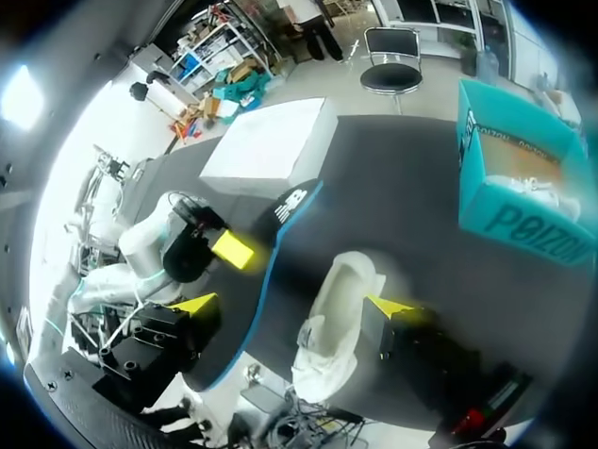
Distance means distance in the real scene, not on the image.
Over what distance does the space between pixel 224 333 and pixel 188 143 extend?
4.28 m

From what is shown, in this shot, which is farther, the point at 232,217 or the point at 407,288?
the point at 232,217

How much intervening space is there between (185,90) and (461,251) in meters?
5.33

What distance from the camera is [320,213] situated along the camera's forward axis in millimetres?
448

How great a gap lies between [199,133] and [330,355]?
159.88 inches

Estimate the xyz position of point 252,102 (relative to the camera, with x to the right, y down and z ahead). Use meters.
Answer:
(-0.670, -1.785, 2.462)

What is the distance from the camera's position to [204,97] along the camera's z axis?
3.35m

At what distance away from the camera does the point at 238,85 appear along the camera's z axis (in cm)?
240.4

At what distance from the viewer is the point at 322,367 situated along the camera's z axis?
23.4 cm

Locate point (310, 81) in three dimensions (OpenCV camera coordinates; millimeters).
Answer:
(171, -1916, 2174)

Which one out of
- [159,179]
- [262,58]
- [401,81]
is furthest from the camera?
[262,58]

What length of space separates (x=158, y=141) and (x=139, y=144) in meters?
0.52

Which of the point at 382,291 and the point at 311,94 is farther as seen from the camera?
the point at 311,94

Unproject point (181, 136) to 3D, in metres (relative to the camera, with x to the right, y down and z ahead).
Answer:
(-2.635, -2.002, 3.616)

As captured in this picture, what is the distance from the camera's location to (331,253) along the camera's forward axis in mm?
401

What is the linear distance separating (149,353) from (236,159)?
0.54 m

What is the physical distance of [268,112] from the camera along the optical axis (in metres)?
0.56

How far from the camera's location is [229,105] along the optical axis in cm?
252.4

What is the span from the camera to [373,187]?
411 millimetres

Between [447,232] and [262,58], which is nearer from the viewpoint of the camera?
[447,232]

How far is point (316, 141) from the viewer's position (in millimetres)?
456

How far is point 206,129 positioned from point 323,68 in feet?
7.72

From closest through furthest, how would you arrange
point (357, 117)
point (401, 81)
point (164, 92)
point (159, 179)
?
point (357, 117)
point (401, 81)
point (159, 179)
point (164, 92)
